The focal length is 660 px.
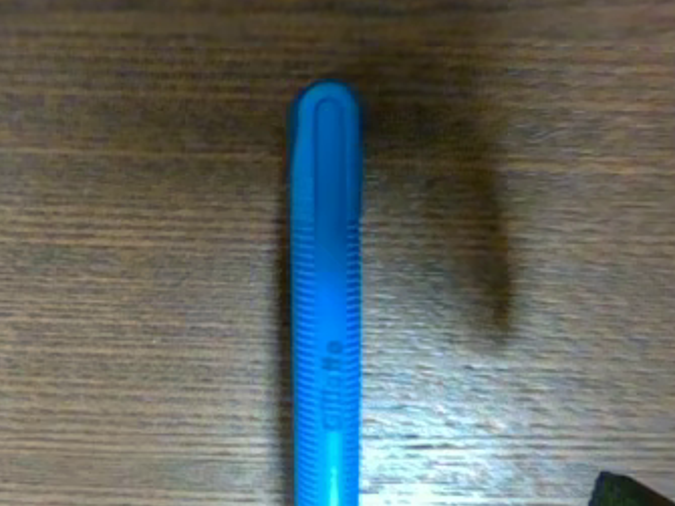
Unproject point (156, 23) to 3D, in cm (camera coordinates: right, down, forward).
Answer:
(-2.8, -3.6, 10.0)

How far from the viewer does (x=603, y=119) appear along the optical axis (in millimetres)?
114

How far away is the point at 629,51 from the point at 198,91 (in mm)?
68

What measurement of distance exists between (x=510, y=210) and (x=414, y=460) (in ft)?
0.164

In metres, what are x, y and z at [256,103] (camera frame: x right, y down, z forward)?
(-0.013, -0.024, 0.105)

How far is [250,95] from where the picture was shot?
105 millimetres

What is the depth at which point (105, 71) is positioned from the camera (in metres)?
0.101

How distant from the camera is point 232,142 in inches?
4.19

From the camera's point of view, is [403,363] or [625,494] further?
[403,363]

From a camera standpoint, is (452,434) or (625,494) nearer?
(625,494)

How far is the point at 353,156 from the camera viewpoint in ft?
0.323

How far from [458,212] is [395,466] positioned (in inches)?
1.97

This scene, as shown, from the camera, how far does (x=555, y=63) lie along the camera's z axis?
11.0cm

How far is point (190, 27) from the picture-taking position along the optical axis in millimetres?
101

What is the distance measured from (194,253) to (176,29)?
36mm

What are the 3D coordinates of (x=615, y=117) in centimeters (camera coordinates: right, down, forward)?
(4.4, -2.2, 11.4)

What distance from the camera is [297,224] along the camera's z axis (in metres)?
0.102

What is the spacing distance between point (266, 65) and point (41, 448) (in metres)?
0.082

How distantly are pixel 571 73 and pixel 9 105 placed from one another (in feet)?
0.296

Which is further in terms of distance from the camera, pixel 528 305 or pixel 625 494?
pixel 528 305

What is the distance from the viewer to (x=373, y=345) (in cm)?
11.9
